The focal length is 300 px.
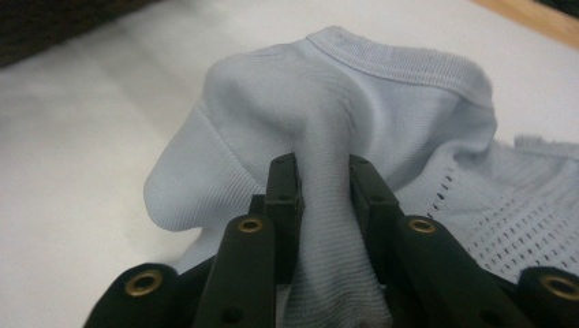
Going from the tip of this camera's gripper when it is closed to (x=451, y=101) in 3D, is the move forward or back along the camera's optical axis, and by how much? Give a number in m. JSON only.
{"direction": "forward", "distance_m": 0.028}

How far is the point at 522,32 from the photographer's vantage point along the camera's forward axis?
0.998ft

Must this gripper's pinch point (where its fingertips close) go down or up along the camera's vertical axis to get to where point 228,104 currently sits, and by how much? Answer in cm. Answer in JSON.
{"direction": "up", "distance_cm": 3.0}

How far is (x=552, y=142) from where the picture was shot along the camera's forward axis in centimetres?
22.6

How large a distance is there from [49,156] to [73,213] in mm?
55

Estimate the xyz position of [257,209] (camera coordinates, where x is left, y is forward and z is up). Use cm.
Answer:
(0.9, 8.6, -1.3)

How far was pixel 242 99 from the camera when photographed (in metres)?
0.11

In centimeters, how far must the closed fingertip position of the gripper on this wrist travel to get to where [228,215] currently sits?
3.7

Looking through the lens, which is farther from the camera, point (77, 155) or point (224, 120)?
point (77, 155)

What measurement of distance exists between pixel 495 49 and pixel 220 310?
34.9 centimetres

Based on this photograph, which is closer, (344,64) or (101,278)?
(344,64)

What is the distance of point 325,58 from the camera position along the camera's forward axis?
5.53 inches

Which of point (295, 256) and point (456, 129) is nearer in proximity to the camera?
point (295, 256)

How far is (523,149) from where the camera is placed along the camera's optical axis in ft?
0.70

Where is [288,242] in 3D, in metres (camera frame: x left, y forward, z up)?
(0.000, 0.077, -0.020)

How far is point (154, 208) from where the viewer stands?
0.431ft

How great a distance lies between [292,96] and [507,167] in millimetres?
169

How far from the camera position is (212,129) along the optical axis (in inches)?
5.00

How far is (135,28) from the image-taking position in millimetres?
291

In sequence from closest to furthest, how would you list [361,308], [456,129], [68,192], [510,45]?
1. [361,308]
2. [456,129]
3. [68,192]
4. [510,45]

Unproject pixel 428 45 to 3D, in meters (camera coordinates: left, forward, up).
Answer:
(-0.136, 0.289, 0.115)

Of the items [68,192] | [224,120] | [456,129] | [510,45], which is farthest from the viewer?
[510,45]

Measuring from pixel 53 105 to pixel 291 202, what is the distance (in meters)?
0.26

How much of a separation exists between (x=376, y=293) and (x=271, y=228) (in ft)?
0.10

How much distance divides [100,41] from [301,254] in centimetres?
30.6

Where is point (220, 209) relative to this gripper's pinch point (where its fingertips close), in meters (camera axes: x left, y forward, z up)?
(0.036, 0.005, -0.012)

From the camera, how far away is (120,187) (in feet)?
0.67
